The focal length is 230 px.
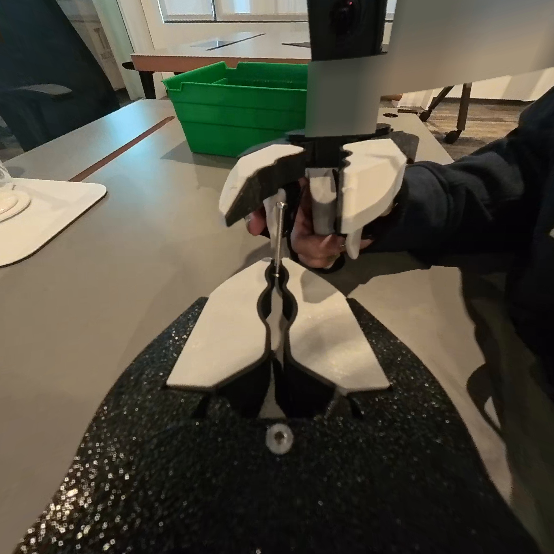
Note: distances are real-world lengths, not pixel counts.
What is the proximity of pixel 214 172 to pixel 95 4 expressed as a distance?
14.002 feet

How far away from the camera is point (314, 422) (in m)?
0.053

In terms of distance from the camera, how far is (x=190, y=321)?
3.32 inches

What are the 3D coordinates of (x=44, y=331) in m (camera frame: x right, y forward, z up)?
(-0.185, 0.185, -0.044)

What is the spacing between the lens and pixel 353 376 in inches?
2.61

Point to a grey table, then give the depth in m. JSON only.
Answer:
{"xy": [125, 246], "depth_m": 0.255}

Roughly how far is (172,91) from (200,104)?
0.143 ft

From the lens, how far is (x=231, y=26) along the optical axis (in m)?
3.000

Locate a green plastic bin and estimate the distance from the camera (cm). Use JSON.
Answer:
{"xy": [240, 119], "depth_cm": 35.0}

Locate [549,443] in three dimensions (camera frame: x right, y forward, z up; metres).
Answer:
(0.161, 0.137, -0.098)

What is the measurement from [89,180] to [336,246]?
1.285 ft

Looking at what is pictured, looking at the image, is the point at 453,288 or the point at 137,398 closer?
the point at 137,398

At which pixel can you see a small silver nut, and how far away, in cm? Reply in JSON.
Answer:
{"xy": [276, 274], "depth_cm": 12.1}

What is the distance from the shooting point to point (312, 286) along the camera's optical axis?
0.103 metres

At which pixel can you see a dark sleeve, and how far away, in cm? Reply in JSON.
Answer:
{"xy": [467, 216], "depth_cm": 22.3}

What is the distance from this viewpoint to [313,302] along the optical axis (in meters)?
0.094

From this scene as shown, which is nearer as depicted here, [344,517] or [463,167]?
[344,517]

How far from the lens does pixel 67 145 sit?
44.6cm

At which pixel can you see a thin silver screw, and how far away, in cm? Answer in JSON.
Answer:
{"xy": [278, 237], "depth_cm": 11.7}

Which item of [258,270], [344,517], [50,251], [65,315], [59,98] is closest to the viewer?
[344,517]

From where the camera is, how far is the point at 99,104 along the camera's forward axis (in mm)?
996

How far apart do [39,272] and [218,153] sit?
307 millimetres
